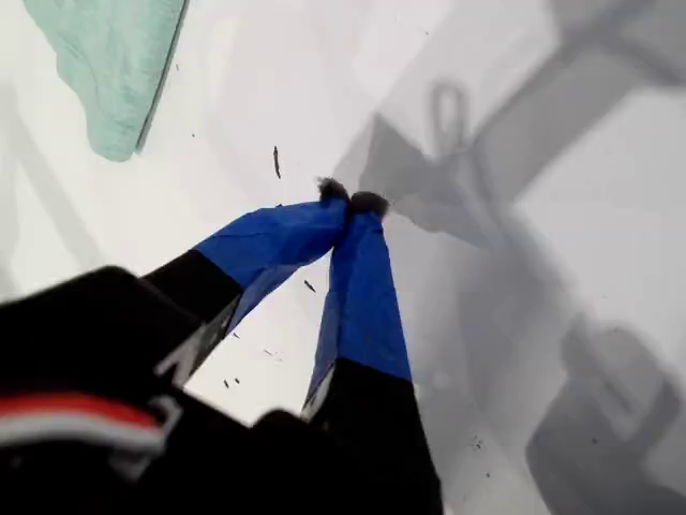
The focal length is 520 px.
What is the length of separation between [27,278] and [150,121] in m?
0.233

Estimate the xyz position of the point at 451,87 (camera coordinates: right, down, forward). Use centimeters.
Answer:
(2.9, -4.4, 13.6)

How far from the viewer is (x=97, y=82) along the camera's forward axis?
0.241 meters

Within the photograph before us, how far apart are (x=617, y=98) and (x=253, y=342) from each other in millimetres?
164

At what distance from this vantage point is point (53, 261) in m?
0.351

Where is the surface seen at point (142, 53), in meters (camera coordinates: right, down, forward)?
(-0.077, -0.080, 0.207)

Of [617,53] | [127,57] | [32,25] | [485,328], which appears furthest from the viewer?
[32,25]

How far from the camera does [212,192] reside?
0.215m

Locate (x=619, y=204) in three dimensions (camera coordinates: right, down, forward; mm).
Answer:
(62, -12, 118)

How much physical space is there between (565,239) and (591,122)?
0.028m

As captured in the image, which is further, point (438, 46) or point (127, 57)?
point (127, 57)

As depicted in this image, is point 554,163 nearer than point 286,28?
Yes

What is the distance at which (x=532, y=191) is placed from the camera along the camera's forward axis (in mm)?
130

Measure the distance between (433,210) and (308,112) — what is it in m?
0.054

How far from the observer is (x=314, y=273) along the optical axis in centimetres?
18.9

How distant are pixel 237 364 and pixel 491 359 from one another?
5.01 inches

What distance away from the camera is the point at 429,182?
14.8 centimetres

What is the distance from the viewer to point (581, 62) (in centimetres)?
11.5

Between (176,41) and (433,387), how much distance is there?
0.160 metres

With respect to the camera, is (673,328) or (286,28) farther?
(286,28)

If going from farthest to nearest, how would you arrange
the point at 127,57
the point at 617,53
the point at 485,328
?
the point at 127,57 → the point at 485,328 → the point at 617,53

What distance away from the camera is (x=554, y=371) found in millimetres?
139

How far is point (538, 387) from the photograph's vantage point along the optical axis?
0.143m
